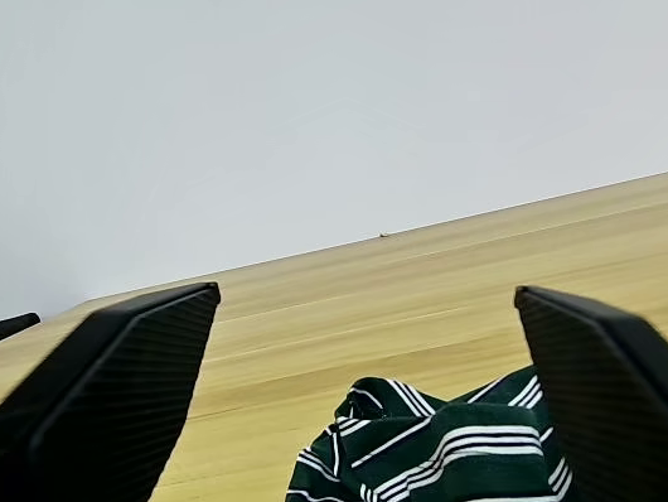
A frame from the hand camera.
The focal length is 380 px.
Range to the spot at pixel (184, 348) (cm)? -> about 8.3 centimeters
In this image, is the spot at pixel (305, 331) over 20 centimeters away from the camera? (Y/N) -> Y
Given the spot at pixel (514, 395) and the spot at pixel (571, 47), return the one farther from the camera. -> the spot at pixel (571, 47)
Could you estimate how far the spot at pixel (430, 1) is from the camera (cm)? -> about 65.2 centimeters
